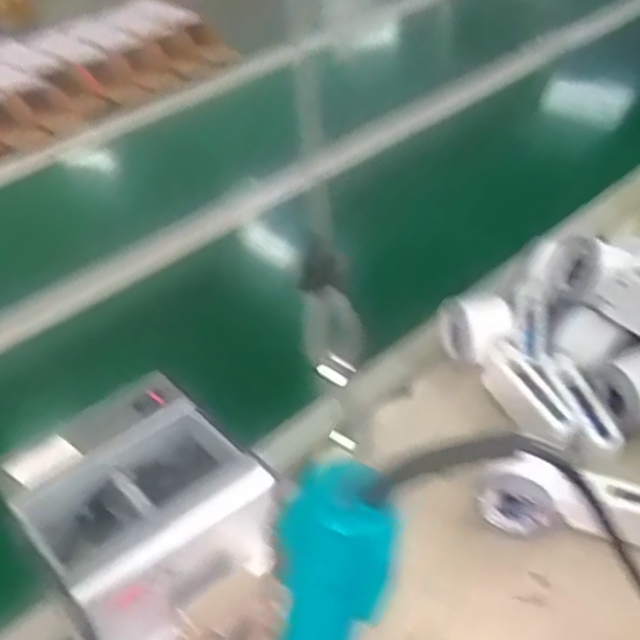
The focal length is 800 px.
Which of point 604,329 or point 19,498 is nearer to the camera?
point 19,498

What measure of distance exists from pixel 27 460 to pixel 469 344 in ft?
1.236

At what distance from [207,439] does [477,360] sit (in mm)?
288

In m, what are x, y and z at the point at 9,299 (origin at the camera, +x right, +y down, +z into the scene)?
(-0.555, -0.036, 1.446)

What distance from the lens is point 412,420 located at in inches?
25.41

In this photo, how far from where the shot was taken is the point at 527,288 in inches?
28.61

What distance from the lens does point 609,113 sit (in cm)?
203.6

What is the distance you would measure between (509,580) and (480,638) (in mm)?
49

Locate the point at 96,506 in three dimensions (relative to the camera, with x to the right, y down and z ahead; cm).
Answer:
(-13.8, 11.6, 49.1)

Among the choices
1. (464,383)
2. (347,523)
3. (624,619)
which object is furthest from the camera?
(464,383)

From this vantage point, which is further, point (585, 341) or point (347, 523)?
point (585, 341)

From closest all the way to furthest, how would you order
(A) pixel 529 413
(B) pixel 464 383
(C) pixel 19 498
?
(C) pixel 19 498 → (A) pixel 529 413 → (B) pixel 464 383

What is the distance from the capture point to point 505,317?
0.682 metres

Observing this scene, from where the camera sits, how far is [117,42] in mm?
1333

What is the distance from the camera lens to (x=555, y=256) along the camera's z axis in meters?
0.718

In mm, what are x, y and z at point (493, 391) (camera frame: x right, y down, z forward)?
(145, 60, 658)

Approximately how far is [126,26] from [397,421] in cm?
96.7

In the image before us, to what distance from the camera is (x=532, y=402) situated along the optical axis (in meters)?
0.615

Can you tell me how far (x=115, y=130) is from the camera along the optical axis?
4.073 feet

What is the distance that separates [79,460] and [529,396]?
0.342 metres

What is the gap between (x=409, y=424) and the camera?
64.2 centimetres

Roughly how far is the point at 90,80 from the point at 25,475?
3.138 ft

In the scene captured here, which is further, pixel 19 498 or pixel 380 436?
pixel 380 436
